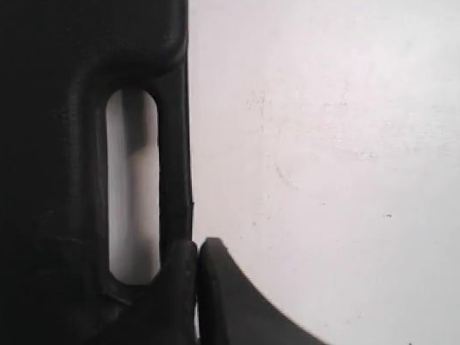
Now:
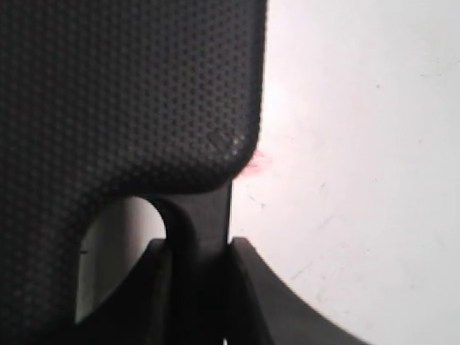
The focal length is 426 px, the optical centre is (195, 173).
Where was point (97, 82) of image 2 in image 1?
out of view
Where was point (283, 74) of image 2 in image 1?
out of view
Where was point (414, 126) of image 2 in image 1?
out of view
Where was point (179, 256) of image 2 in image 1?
on the gripper
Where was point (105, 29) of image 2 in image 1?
out of view
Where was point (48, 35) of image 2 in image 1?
out of view
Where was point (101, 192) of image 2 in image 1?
moved
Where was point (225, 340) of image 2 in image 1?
on the gripper
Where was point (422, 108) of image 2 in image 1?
out of view
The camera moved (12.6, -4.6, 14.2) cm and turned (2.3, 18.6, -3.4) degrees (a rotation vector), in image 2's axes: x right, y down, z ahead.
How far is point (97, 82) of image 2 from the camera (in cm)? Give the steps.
Same point in image 1: out of view, so can't triangulate
Estimated depth ≈ 7.6 cm
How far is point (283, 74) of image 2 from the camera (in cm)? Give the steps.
Same point in image 1: out of view, so can't triangulate
Estimated depth ≈ 16.0 cm
